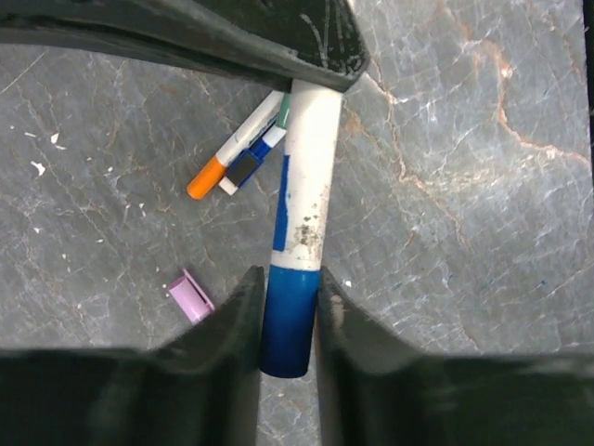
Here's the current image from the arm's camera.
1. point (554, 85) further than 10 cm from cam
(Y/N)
Y
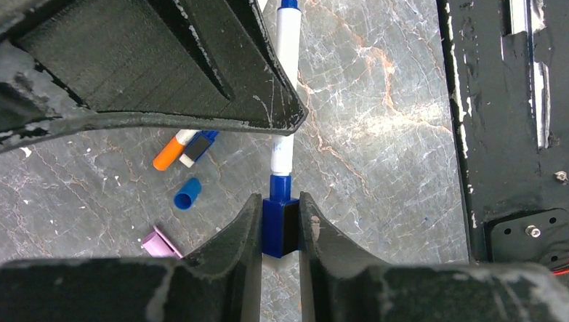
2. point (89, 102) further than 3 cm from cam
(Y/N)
Y
